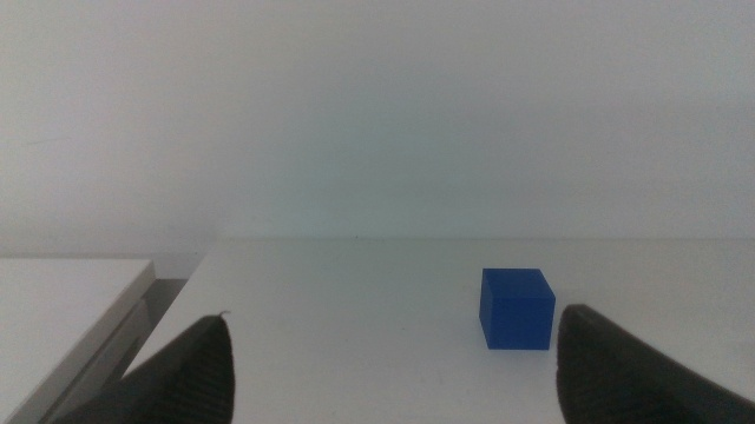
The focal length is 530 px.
If I wanted my jaws lined up with the blue cube, how far would I slide sideways? Answer in inches. Round it. -> right: 4
What forward advance puts the fingertips level with the blue cube? Answer in inches. Round it. -> 11
